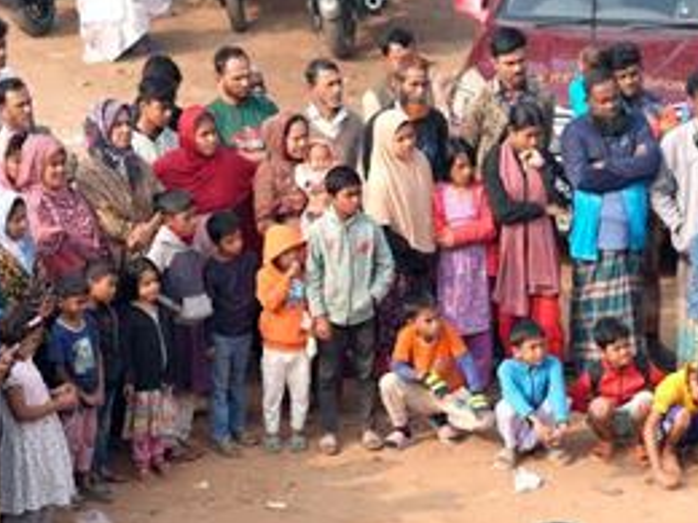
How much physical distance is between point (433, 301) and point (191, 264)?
125 cm

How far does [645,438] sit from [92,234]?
9.17ft

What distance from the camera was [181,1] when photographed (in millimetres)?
21281

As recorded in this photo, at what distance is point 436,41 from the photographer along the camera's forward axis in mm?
20548

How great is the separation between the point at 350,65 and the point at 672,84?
4.62 meters

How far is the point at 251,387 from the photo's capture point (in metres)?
15.1

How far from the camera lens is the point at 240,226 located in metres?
14.3

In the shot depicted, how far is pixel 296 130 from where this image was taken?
47.4ft

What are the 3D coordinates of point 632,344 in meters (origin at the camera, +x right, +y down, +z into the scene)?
(1.39, 0.41, 14.19)

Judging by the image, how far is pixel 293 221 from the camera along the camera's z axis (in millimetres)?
14241

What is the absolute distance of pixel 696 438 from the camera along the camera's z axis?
13929mm

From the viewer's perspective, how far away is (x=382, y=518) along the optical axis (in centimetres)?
1352

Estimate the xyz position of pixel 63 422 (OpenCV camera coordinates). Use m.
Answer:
(-1.31, 0.74, 13.40)

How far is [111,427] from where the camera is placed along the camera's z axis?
14.0 meters

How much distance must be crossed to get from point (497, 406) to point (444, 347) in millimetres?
438

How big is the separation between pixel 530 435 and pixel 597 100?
1685 mm

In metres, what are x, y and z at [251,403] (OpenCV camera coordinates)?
(-0.50, 0.73, 14.98)

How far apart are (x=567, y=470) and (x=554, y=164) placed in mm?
1633
